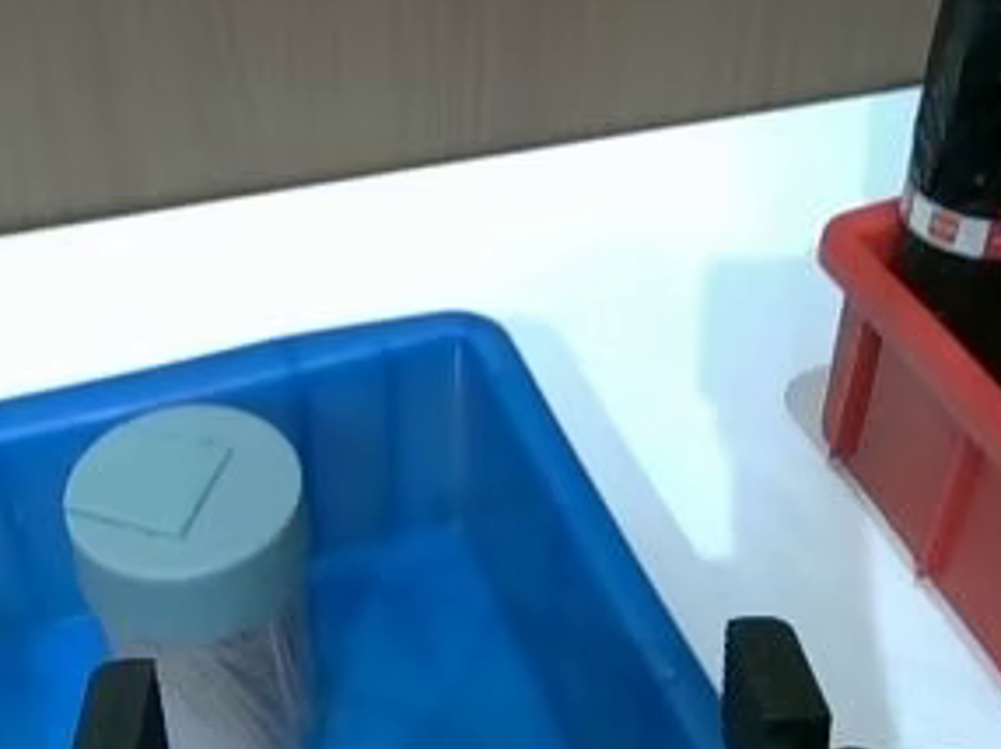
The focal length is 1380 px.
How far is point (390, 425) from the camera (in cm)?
34.9
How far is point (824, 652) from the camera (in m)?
0.352
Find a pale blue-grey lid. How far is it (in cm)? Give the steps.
Pixel: (183, 505)
Edge pixels: (167, 411), (212, 638)
Size in pixels = sqrt((212 - 167)^2 + (638 - 411)^2) = 231 px
True size ≈ 4.9 cm
Distance = focal length * true size / size in pixels = 1380 * 4.9 / 231 = 29.3 cm
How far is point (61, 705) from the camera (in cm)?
33.3
